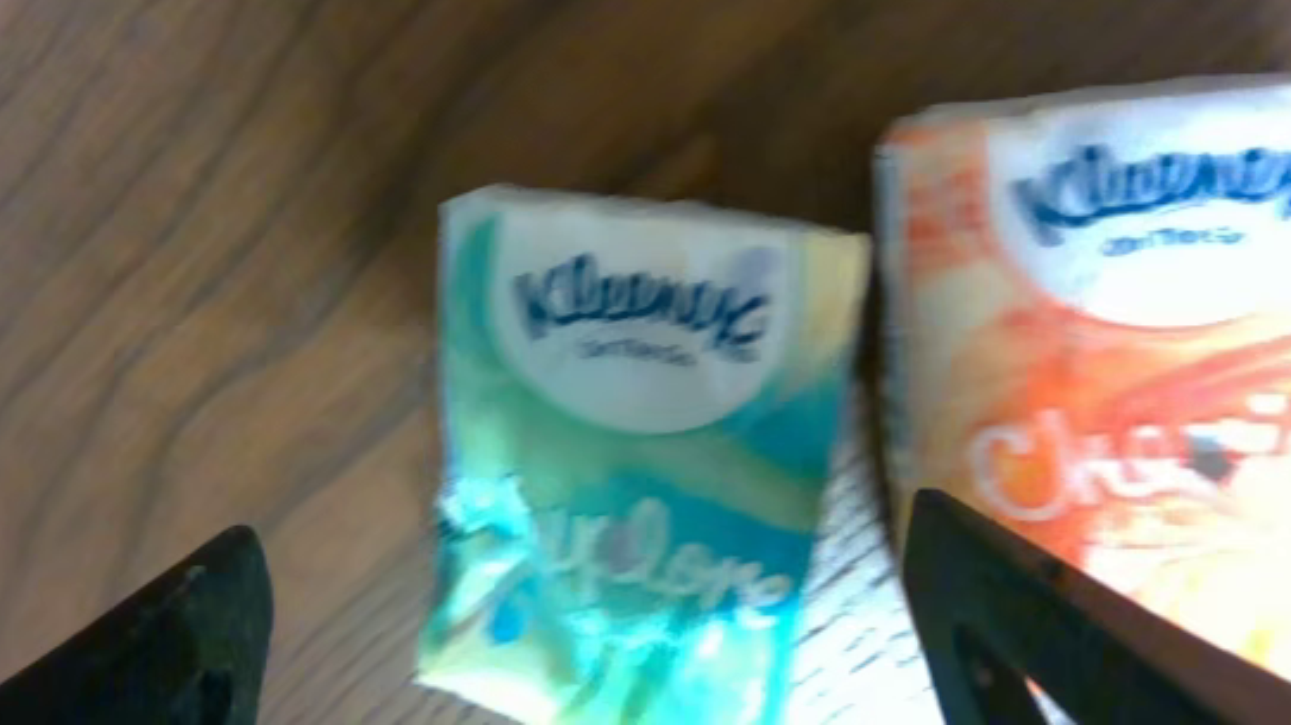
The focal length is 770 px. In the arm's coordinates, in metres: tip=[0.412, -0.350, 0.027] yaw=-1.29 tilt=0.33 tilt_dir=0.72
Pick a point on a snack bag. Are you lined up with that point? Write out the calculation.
Snack bag: at (647, 319)
Spot straight below the gripper: (566, 560)
Gap right in the image: about 0.009 m
Gap up in the image: about 0.032 m
Image right, in the arm's axes = (cos(yaw), sin(yaw)) = (cos(-1.29), sin(-1.29)) = (0.277, -0.961)
Image up, in the arm's axes = (-sin(yaw), cos(yaw)) = (0.961, 0.277)
Move = gap right * image right + gap up * image up = 0.009 * (0.277, -0.961) + 0.032 * (0.961, 0.277) = (0.033, 0.000) m
New position = tip + move = (0.412, -0.350) + (0.033, 0.000) = (0.445, -0.350) m
Length of the move = sqrt(0.033^2 + 0.000^2) = 0.033 m
Lined up (within 0.02 m)? 0.033 >= 0.02, so no
